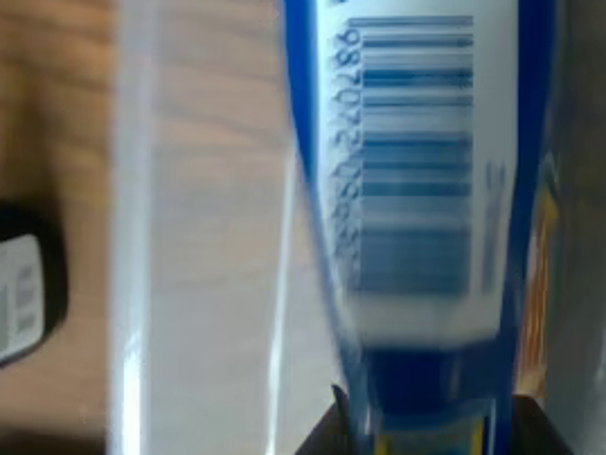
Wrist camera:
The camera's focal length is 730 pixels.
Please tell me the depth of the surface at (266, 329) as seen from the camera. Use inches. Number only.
8.5
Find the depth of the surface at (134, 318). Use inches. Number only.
9.4
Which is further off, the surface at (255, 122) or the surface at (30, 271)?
surface at (30, 271)
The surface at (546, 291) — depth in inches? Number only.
6.7
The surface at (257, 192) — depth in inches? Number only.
8.1
